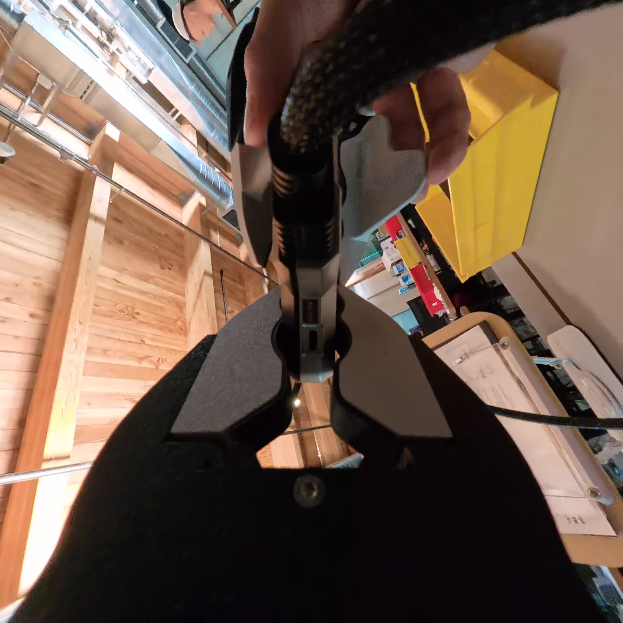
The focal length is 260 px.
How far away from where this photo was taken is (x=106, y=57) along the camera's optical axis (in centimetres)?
376.4

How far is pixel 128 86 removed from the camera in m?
3.501

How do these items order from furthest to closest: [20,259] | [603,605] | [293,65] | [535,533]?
1. [20,259]
2. [603,605]
3. [293,65]
4. [535,533]

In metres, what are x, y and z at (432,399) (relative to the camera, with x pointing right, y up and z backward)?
(0.033, -0.024, -0.071)

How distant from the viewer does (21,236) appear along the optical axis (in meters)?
2.202

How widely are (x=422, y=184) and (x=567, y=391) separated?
228.7 cm

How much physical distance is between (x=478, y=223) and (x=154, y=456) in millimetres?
413

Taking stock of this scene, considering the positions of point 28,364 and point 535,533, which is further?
point 28,364

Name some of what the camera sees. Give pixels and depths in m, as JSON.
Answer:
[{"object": "switch", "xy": [311, 337], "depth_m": 0.091}]

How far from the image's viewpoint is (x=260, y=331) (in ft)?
0.311

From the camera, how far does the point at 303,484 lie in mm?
51

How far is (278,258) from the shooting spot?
7.9 centimetres

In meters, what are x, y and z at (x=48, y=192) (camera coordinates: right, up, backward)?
(-2.564, 1.155, -2.545)

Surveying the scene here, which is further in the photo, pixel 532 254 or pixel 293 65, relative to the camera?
pixel 532 254

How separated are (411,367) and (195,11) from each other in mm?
3015

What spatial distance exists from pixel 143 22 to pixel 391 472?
22.439 ft

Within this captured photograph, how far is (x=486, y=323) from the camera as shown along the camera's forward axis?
43.6 cm

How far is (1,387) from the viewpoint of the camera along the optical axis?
1.736 metres
